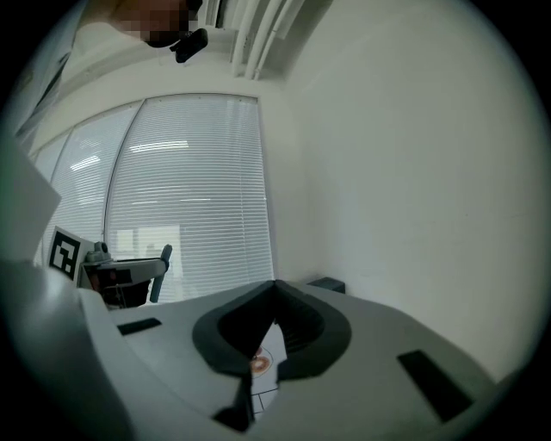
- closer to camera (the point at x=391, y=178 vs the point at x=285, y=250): point at x=391, y=178
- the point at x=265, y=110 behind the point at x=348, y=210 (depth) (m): 0.340
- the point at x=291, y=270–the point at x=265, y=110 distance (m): 1.226
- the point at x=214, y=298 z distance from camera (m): 0.070
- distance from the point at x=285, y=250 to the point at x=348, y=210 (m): 0.408
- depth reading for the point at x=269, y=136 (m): 0.857
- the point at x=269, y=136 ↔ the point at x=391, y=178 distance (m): 0.815
